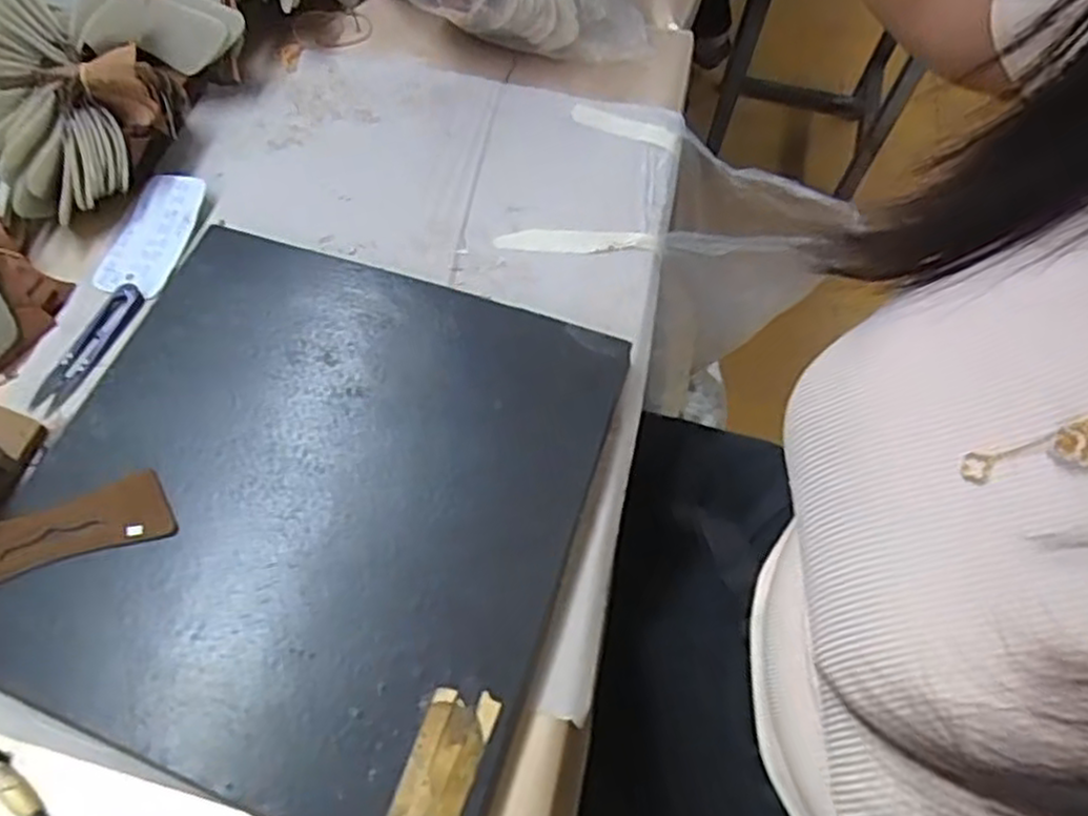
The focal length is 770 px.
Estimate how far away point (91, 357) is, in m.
0.510
